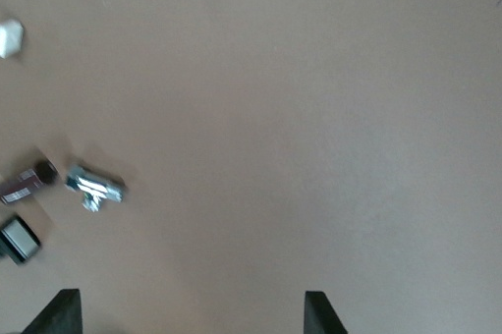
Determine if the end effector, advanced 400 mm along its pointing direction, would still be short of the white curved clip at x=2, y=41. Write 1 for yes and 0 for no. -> 0
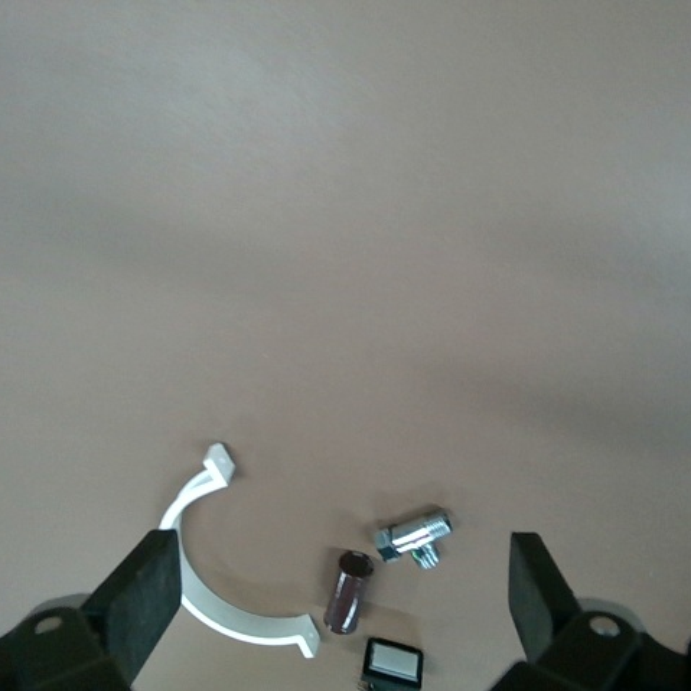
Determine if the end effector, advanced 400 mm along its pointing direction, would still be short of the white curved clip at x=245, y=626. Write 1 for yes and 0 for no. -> 0
